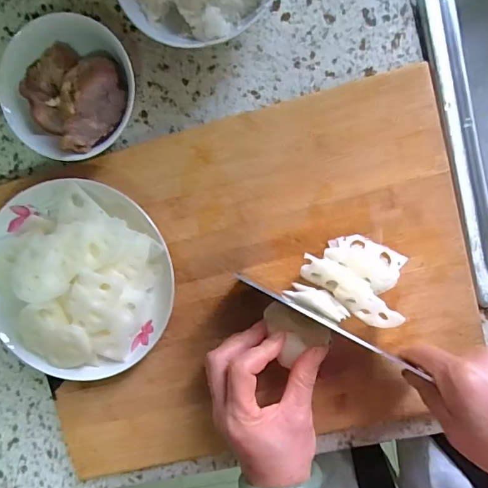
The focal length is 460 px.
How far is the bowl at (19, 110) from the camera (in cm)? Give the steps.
Endpoints: (65, 12), (65, 162)
Actual size ≈ 13.0 cm
Apparent size = 162 - 12 = 150 px
Depth = focal length * actual size / apparent size = 460 * 13.0 / 150 = 39.9 cm
